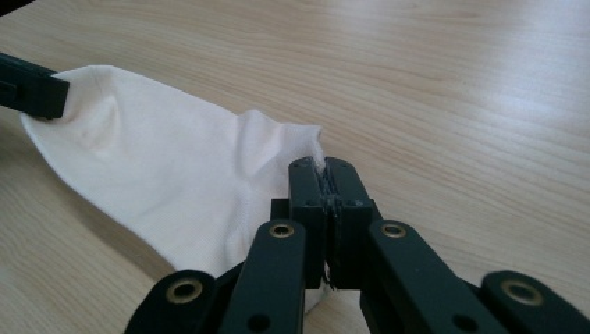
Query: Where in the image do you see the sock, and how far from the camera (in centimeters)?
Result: <174, 173>, 16.2 centimetres
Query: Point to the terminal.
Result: No terminal in view, so I can't say.
